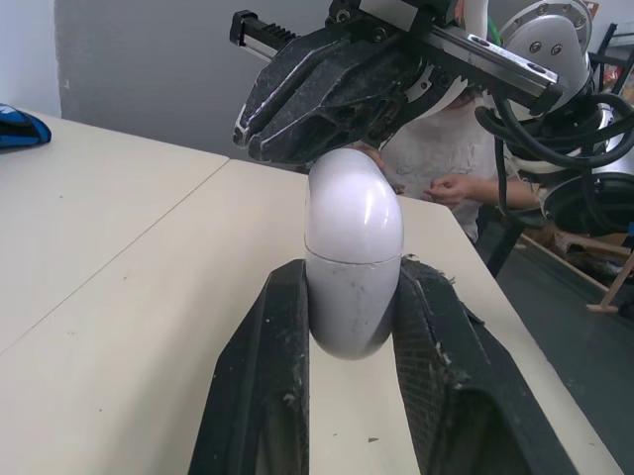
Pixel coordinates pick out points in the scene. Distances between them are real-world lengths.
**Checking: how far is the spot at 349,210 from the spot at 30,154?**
It's about 56.9 cm.

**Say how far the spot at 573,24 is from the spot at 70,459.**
The distance is about 33.2 cm.

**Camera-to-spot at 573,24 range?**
It's roughly 20.6 cm from the lens.

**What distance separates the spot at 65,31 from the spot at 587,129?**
81.8 cm or so.

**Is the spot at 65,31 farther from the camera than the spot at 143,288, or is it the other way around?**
The spot at 65,31.

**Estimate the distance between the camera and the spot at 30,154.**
Around 49.2 cm.

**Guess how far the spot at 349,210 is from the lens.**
Looks like 7.8 cm.

